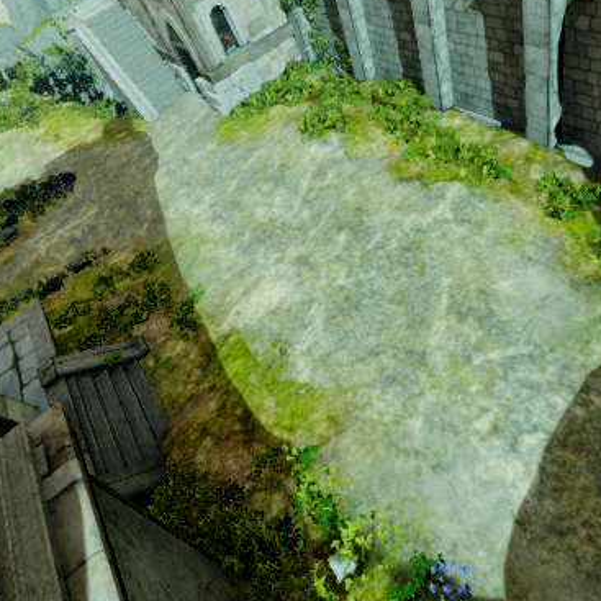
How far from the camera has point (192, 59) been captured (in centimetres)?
1981

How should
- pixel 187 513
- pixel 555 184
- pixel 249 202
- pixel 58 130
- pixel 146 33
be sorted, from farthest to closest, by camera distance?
pixel 58 130 > pixel 146 33 > pixel 249 202 > pixel 555 184 > pixel 187 513

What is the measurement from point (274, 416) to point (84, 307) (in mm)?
7679

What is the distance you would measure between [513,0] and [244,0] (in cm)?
1076

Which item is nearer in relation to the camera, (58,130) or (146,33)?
(146,33)

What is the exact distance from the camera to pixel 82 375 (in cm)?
1323

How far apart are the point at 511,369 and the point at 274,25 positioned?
16.1m

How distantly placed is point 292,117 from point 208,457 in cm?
1201

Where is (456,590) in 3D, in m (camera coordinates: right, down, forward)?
(2.34, 4.25, 8.77)

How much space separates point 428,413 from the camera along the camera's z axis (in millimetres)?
10099

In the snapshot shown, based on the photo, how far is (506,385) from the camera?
9.94 m

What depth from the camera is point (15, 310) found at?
17.0m

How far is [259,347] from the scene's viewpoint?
1236 cm

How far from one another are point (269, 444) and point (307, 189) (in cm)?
791

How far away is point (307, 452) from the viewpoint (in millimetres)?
10492

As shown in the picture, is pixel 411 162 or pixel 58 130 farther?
pixel 58 130

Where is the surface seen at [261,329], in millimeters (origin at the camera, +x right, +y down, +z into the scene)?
(-932, 602, 12662)

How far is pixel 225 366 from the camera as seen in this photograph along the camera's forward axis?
12450 mm

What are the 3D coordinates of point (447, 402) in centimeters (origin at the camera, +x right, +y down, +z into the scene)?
(271, 178, 1009)

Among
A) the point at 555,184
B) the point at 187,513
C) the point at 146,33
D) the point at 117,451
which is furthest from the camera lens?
the point at 146,33

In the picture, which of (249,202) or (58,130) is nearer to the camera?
(249,202)

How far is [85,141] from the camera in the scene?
23615 mm

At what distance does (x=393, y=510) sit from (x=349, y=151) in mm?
10109
